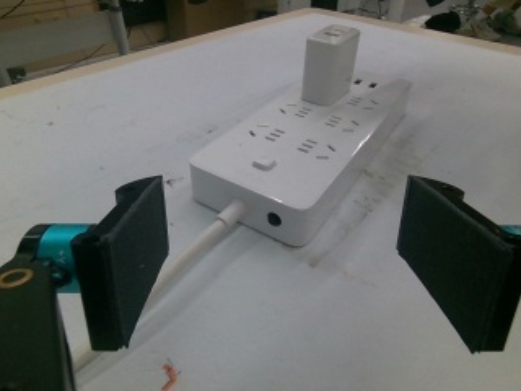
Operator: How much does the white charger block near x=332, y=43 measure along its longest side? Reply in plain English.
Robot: Best guess, 6.2 cm.
